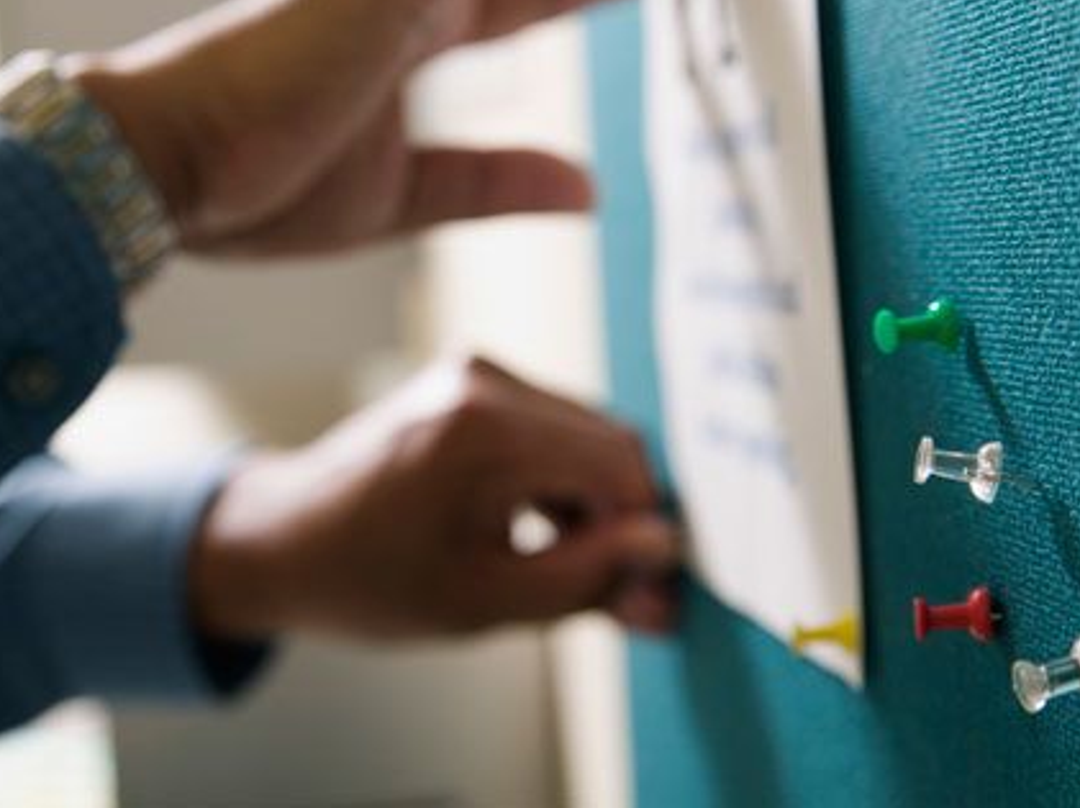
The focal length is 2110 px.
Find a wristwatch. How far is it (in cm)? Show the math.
Position in the image: (83, 160)
Edges: (8, 62), (160, 265)
Size in the image = sqrt((160 - 8)**2 + (265 - 62)**2) = 254 px
Actual size ~ 5.9 cm
Distance = focal length * actual size / size in the image = 2110 * 5.9 / 254 = 49.0 cm
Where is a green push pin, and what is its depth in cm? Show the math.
Position in the image: (917, 327)
Edges: (873, 332), (960, 321)
Size in the image = sqrt((960 - 873)**2 + (332 - 321)**2) = 88 px
Actual size ~ 1.6 cm
Distance = focal length * actual size / size in the image = 2110 * 1.6 / 88 = 38.4 cm
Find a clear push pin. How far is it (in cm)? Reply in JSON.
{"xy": [1063, 675], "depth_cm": 36.1}
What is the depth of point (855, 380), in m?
0.426
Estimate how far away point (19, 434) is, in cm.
47.4
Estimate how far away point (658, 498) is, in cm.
57.3
